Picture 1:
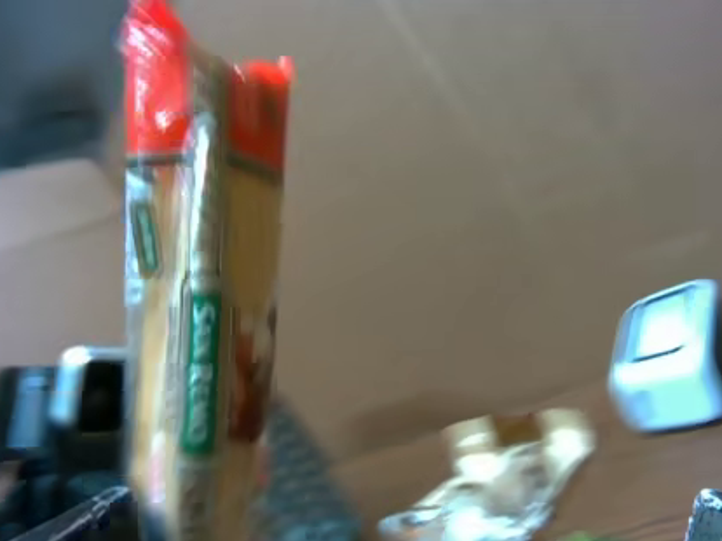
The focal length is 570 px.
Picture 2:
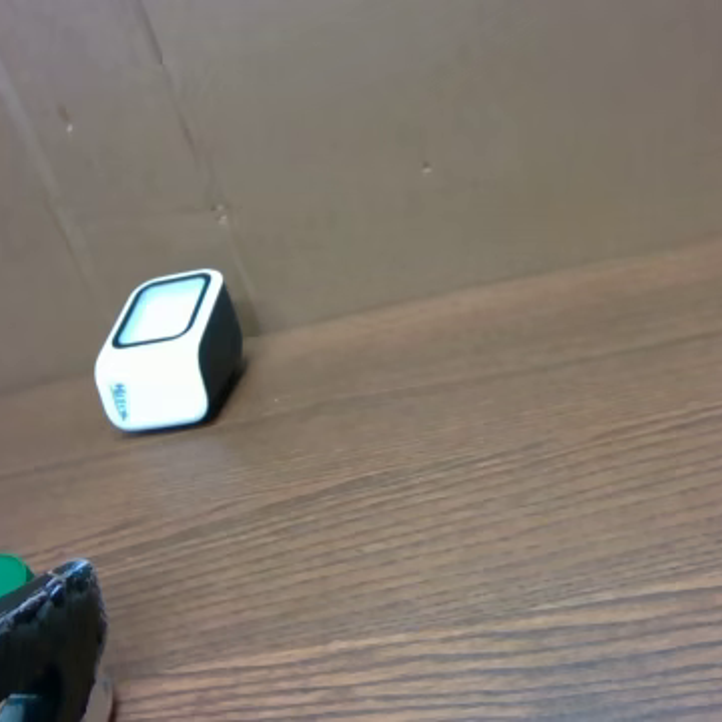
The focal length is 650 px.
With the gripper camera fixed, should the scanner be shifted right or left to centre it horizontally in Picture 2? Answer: right
